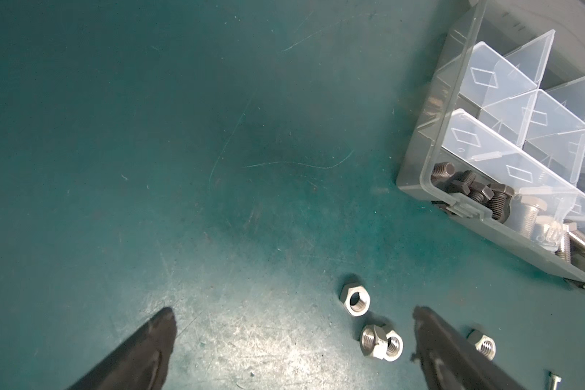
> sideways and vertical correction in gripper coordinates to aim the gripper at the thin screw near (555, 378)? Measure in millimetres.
298 millimetres to the right and 218 millimetres down
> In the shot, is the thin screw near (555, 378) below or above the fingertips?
Below
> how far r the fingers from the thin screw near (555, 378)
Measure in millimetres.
Approximately 380 millimetres
